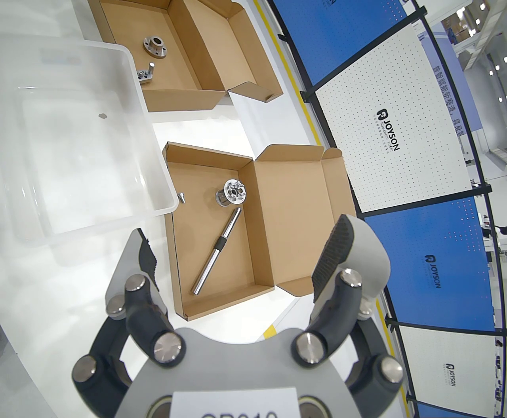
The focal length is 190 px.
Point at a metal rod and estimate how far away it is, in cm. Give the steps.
Pixel: (220, 243)
Opposite edges: (193, 293), (239, 207)
Size in the image = √((239 - 193)² + (293 - 207)²) = 98 px
True size ≈ 21.1 cm
Distance = focal length · true size / size in the image = 190 · 21.1 / 98 = 40.9 cm
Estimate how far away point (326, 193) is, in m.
0.516
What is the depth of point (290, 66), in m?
1.940
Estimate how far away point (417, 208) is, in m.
1.678
